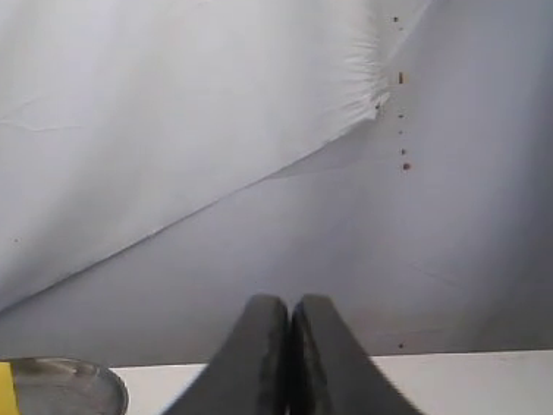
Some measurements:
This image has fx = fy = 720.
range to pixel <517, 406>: 619 mm.
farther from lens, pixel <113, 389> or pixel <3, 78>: Pixel <3, 78>.
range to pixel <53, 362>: 718 mm.
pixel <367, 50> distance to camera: 785 mm.
